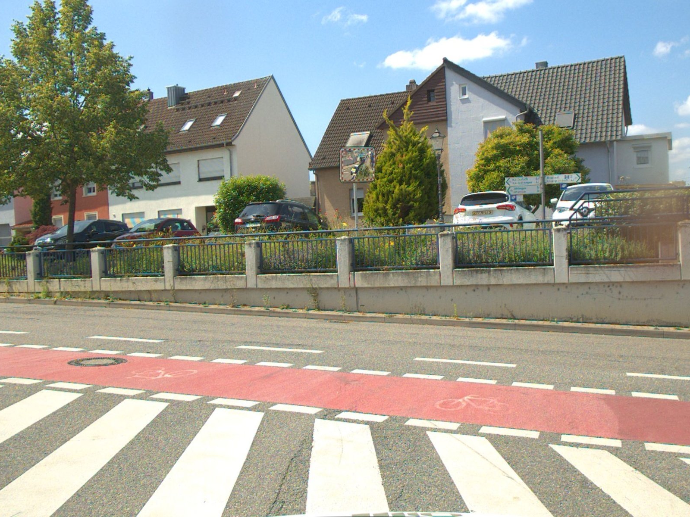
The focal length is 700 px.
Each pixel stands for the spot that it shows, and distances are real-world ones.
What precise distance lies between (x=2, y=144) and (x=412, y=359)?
1740 cm

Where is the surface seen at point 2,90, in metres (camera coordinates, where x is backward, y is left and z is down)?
(-22.05, 10.65, -5.00)

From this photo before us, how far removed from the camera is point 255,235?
18926 mm

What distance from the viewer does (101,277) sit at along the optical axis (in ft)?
65.6

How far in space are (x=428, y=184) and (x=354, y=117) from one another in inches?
442

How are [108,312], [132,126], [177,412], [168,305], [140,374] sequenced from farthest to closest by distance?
[132,126]
[168,305]
[108,312]
[140,374]
[177,412]

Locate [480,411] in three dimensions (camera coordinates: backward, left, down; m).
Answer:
(-6.90, -1.35, 1.45)

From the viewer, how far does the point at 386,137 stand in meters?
38.2

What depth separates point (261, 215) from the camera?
21273 millimetres

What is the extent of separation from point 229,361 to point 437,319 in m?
7.06

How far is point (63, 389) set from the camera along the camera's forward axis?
7.60 meters

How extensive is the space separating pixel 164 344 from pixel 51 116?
41.1ft

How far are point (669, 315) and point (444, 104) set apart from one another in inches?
936

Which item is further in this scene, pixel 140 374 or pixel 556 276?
pixel 556 276

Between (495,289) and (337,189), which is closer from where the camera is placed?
(495,289)

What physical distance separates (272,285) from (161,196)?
106 ft

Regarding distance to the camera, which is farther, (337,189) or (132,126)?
(337,189)

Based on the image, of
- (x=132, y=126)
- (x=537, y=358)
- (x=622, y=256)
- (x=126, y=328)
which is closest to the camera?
(x=537, y=358)

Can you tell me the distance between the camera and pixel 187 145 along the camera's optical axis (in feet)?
150

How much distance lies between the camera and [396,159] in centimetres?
3293

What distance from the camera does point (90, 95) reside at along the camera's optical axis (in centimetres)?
2285

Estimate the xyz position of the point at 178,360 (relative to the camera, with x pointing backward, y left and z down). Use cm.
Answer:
(-976, 231, 135)

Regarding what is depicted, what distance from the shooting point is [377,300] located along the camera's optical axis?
16.8 meters
